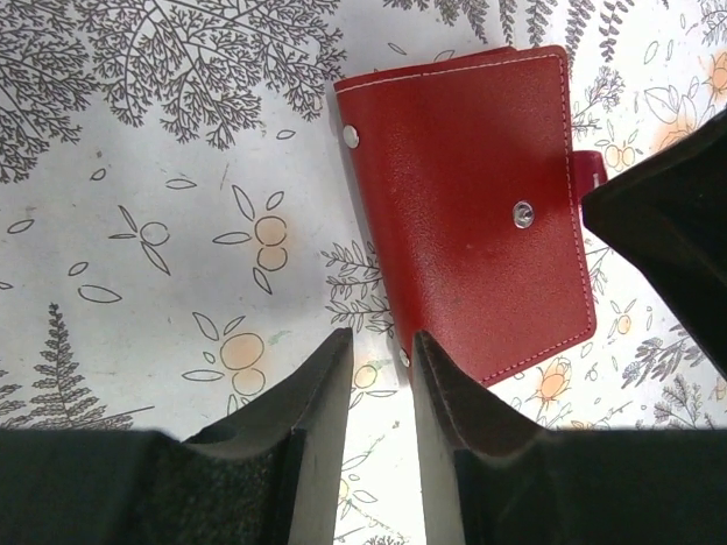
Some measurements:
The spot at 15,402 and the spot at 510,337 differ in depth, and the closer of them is the spot at 15,402.
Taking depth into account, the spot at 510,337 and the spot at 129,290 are 11.8 centimeters apart.
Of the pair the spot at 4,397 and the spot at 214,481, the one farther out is the spot at 4,397.
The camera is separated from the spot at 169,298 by 14.1 centimeters.
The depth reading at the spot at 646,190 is 12.5 centimeters.
